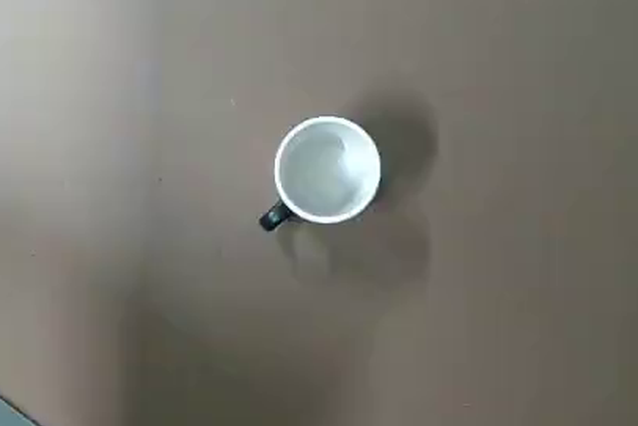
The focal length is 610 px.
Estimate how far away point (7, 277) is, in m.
0.631
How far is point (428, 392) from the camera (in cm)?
63.3
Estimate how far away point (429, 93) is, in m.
0.623
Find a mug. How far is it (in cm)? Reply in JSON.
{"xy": [327, 167], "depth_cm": 61.9}
